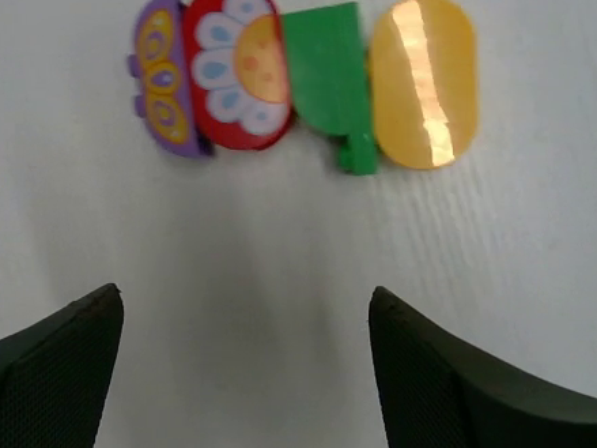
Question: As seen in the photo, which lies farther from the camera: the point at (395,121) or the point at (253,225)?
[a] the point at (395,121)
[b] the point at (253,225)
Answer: b

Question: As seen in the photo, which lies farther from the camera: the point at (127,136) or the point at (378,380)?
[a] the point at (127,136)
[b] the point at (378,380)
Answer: a

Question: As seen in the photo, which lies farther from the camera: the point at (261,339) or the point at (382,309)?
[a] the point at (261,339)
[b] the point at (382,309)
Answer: a

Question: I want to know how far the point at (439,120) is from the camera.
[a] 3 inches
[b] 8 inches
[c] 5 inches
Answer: b

